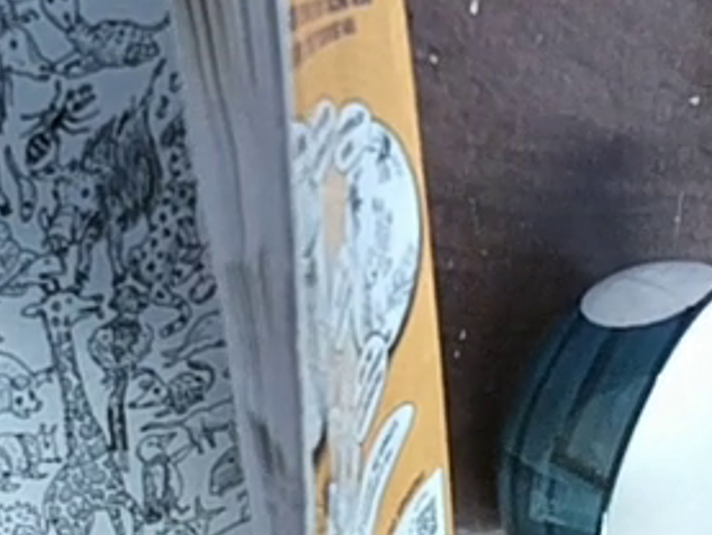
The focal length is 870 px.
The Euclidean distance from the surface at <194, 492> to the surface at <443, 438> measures 0.065 m.
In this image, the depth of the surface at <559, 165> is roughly 0.265 m.
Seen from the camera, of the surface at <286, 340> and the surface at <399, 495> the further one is the surface at <399, 495>.
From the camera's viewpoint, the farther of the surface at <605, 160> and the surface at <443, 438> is the surface at <605, 160>.
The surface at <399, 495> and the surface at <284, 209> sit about 0.119 m from each other.
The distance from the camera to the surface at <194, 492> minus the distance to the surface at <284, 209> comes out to 0.096 m.
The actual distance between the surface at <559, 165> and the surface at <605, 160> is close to 0.024 m.
